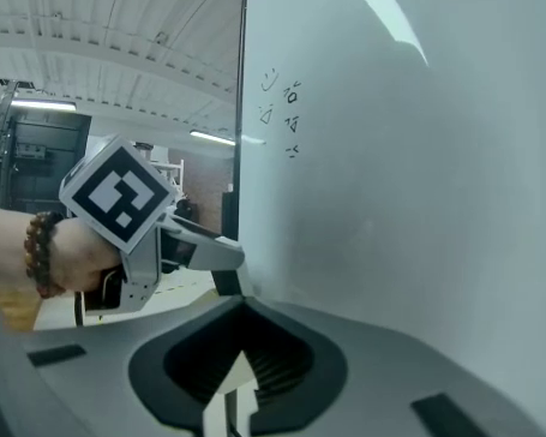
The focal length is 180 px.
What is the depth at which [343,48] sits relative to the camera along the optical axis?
0.493ft

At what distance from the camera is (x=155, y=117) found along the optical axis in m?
2.86

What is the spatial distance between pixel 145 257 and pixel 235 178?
21.4 centimetres

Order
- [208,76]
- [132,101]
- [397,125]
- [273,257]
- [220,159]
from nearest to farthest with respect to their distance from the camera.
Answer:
[397,125] → [273,257] → [208,76] → [132,101] → [220,159]

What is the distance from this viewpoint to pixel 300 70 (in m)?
0.20

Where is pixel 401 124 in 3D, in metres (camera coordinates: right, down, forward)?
(0.112, -0.076, 0.128)

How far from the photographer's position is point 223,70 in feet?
6.39

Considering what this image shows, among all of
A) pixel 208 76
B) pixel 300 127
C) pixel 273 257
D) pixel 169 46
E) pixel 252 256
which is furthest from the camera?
pixel 208 76

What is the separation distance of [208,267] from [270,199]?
0.12 m

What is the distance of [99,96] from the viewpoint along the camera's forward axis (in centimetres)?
183.1

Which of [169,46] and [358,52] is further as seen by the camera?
[169,46]

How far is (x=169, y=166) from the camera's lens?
122.75 inches

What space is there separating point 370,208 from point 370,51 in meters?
0.16

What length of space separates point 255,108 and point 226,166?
429.4cm

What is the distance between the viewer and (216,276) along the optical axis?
231 millimetres

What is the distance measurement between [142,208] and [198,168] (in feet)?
15.03

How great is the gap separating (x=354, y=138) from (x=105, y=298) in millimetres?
295

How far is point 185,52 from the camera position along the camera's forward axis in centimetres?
149.5

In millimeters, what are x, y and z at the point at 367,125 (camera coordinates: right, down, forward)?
(91, -84, 150)

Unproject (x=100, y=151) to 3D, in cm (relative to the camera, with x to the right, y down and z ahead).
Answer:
(-12.2, -4.6, 8.9)

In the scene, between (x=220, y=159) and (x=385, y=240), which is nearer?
(x=385, y=240)

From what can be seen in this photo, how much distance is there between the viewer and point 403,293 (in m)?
0.14

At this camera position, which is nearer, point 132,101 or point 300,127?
point 300,127
